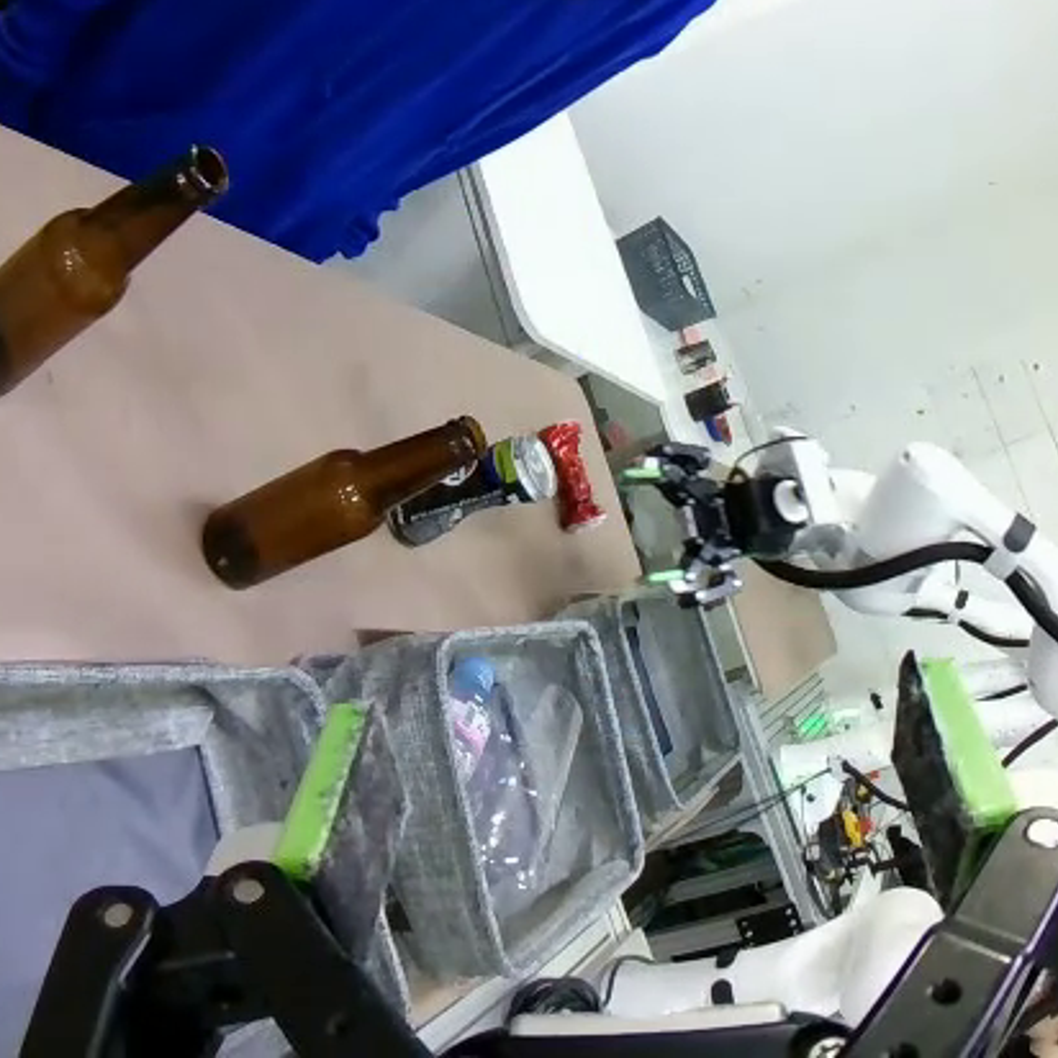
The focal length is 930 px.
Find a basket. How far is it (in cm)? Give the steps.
Pixel: (661, 268)
Edge pixels: (645, 226), (685, 326)
Size in pixels = √((685 - 645)² + (326 - 226)²) = 108 px
Actual size ≈ 26.8 cm
Depth = focal length · actual size / size in pixels = 930 · 26.8 / 108 = 230.8 cm
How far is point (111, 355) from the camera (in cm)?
51.4
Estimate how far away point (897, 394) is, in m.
3.522
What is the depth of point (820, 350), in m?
3.646
